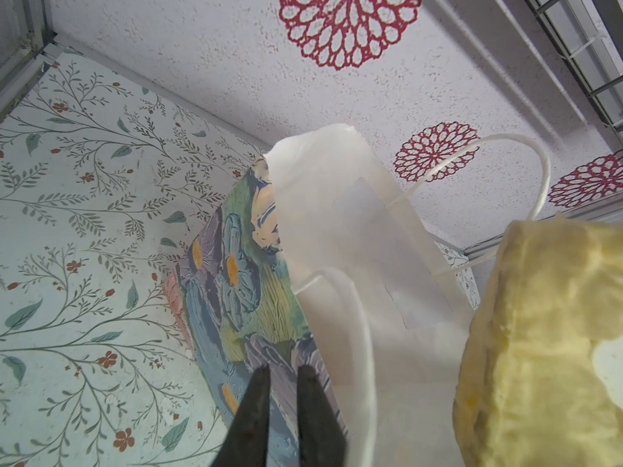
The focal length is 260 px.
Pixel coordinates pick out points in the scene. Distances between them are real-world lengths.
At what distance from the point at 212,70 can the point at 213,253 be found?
390mm

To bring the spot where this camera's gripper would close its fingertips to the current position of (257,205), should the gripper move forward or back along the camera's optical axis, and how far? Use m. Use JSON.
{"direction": "forward", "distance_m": 0.044}

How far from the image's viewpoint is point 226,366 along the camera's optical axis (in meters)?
0.21

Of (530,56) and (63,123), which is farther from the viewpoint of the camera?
(530,56)

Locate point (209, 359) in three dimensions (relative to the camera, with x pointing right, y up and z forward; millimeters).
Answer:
(-95, -109, 235)

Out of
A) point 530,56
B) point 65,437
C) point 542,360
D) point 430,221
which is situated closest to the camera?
point 542,360

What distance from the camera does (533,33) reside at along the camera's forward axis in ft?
1.36

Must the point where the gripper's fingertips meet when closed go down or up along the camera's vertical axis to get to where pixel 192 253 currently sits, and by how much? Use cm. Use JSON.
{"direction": "up", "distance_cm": 3.2}

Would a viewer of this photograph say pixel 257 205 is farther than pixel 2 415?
No

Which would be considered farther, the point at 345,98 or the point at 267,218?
the point at 345,98

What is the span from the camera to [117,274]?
0.30 m

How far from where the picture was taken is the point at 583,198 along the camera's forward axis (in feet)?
2.44

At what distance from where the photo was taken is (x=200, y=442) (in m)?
0.29

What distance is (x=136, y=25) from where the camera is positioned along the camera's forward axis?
0.38 m

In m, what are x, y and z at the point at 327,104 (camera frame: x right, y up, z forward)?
(0.027, 0.231, 0.503)

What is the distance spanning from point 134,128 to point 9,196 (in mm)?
179

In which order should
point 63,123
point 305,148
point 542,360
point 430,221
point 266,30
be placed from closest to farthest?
point 542,360 < point 305,148 < point 63,123 < point 266,30 < point 430,221

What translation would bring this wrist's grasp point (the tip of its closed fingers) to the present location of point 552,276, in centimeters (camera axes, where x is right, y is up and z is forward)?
(10.6, 3.4, 2.1)

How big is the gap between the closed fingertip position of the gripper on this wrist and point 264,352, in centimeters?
5.8

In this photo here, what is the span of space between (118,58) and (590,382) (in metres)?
0.63

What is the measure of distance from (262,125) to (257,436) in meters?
0.55

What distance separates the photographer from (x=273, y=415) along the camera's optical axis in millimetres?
149

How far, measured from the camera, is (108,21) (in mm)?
371

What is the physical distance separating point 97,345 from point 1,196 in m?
0.19

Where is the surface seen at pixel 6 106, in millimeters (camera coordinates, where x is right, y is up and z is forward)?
(-389, 153, 291)

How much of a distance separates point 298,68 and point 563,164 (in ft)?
2.06

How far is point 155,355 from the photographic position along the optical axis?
290mm
